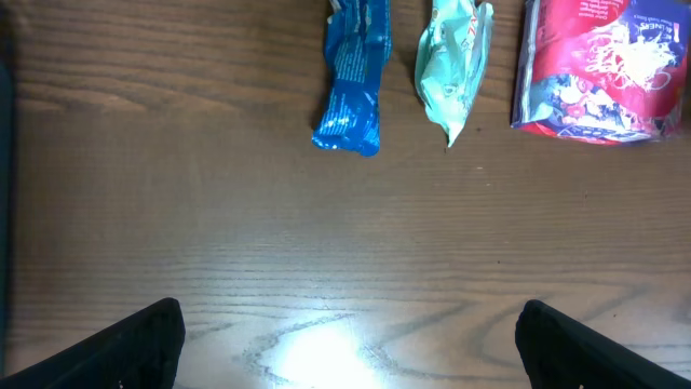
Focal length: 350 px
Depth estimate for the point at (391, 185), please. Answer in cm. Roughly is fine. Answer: roughly 31 cm
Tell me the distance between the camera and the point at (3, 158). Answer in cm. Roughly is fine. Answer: roughly 26 cm
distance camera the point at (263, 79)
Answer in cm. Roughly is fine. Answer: roughly 29 cm
